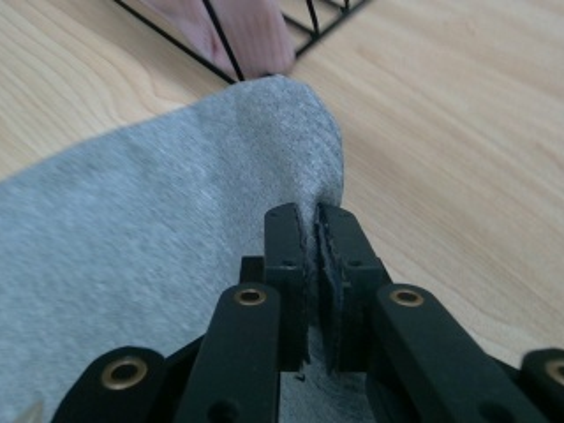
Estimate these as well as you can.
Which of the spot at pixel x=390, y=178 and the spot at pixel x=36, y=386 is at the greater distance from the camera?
the spot at pixel x=390, y=178
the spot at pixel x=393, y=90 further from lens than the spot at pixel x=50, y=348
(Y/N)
Y
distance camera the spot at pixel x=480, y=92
about 8.8 inches
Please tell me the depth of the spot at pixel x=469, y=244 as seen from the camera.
about 7.2 inches
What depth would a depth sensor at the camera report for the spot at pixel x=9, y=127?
about 8.8 inches
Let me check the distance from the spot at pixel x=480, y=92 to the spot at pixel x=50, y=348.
about 10.2 inches
